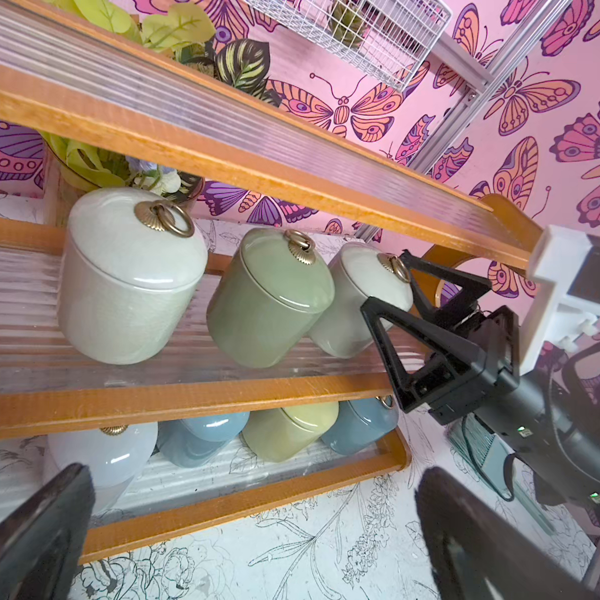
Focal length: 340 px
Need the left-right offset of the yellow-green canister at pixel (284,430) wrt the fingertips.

Right by 2.7 centimetres.

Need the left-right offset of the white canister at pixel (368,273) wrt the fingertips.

Right by 8.9 centimetres.

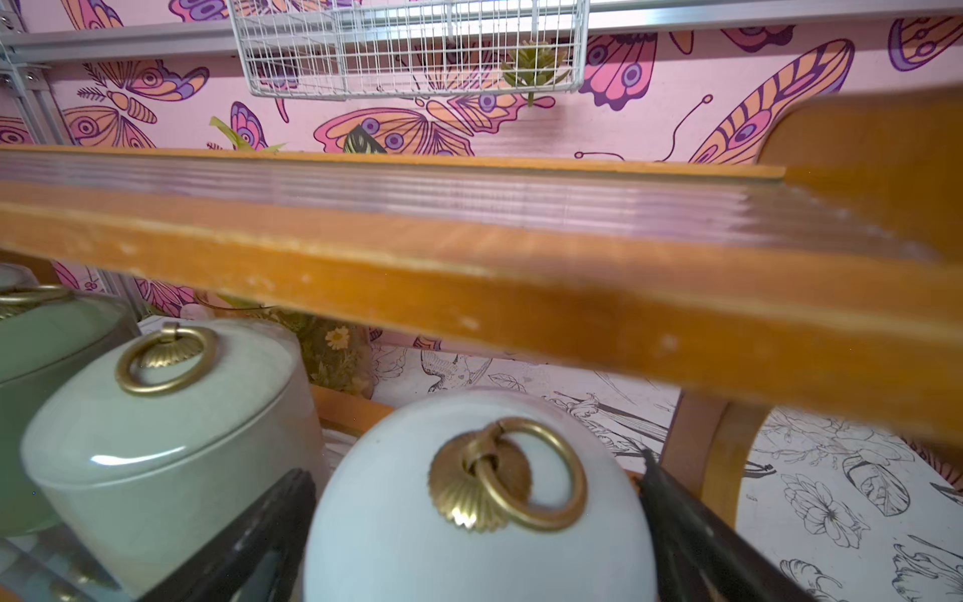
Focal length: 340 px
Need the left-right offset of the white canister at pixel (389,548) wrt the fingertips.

Left by 1.6 centimetres.

